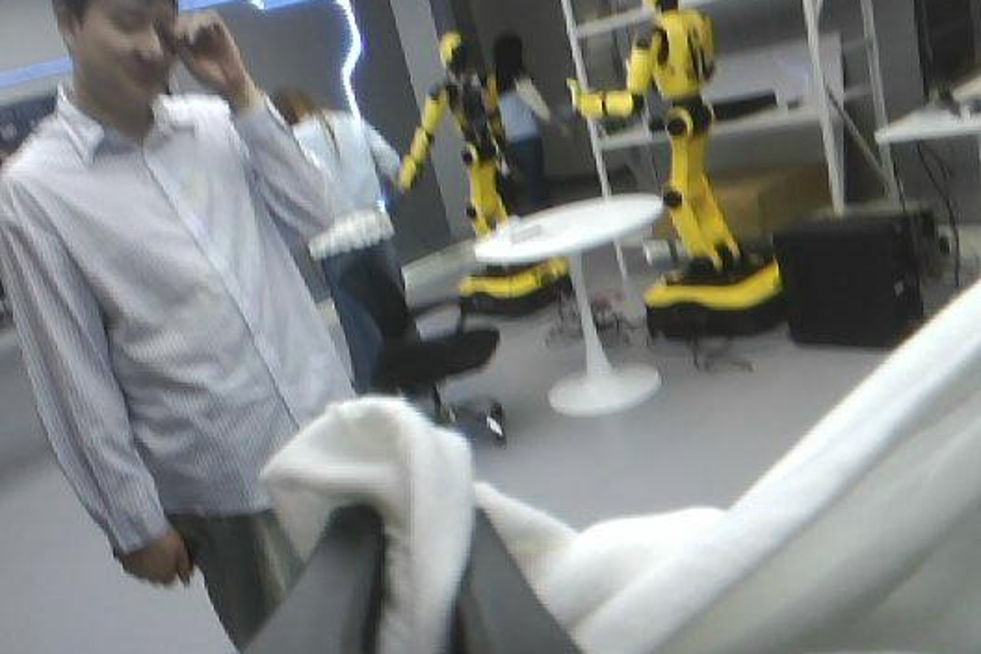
**Tell me how wide the shirt at 179,348 is.
[a] 414 millimeters
[b] 257 millimeters**
a

**Figure out whether the white cloth at 773,612 or the shirt at 179,348 is nearer the camera.
[a] the white cloth
[b] the shirt**
a

